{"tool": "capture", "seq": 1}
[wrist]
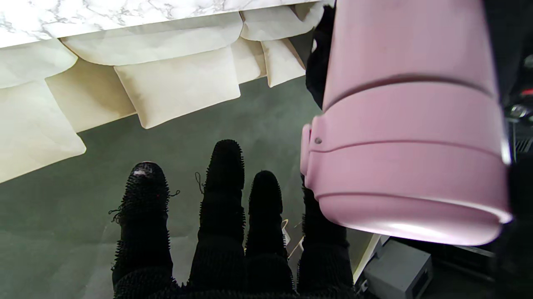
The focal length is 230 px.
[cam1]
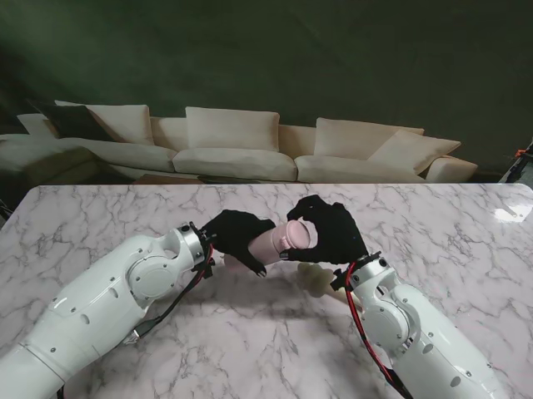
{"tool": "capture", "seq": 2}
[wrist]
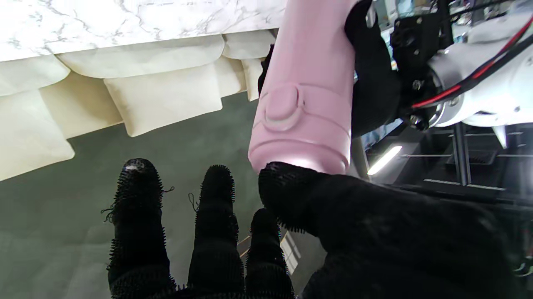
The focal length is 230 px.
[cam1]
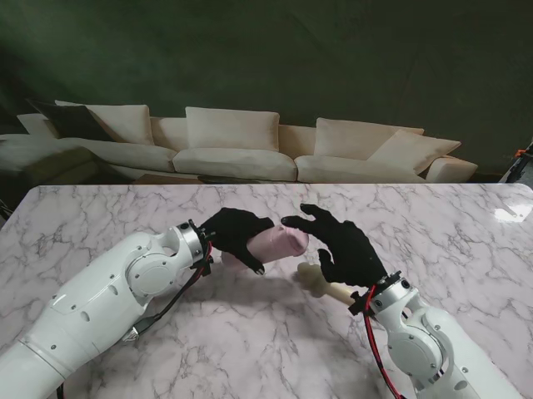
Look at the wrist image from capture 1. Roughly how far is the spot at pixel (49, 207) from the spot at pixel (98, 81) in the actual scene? 0.260 metres
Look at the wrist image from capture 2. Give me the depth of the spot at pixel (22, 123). 0.428 metres
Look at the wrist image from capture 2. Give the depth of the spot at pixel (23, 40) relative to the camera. 0.295 metres
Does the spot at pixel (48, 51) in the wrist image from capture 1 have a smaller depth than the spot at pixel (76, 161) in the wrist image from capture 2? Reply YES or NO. YES
